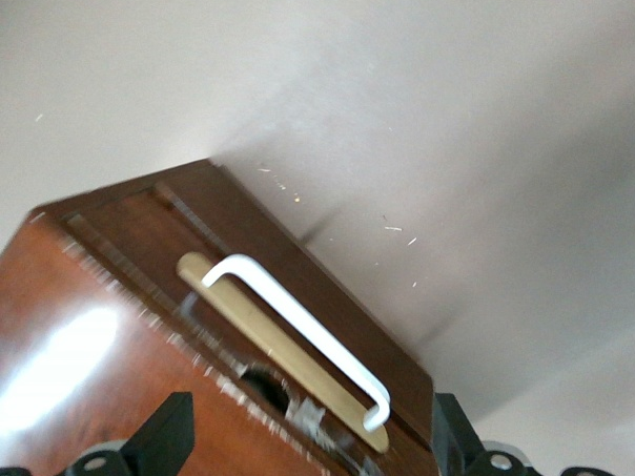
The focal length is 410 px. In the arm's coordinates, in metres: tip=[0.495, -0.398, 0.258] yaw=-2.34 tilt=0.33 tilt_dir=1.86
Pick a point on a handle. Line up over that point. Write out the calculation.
Handle: pixel (300, 324)
Spot straight below the gripper: (372, 215)
Offset right in the picture: about -0.035 m
Offset up in the picture: about -0.033 m
Picture right, in the arm's axes = (cos(yaw), sin(yaw)) = (cos(-2.34), sin(-2.34)) = (-0.696, -0.718)
Picture up, in the arm's axes = (-sin(yaw), cos(yaw)) = (0.718, -0.696)
Move = offset right * picture right + offset up * picture up = -0.035 * (-0.696, -0.718) + (-0.033) * (0.718, -0.696) = (0.001, 0.048) m
Target = tip + move = (0.495, -0.398) + (0.001, 0.048) = (0.496, -0.350) m
Length of the move = sqrt(0.001^2 + 0.048^2) = 0.048 m
Lined up before the move (within 0.02 m)? 0.048 >= 0.02, so no
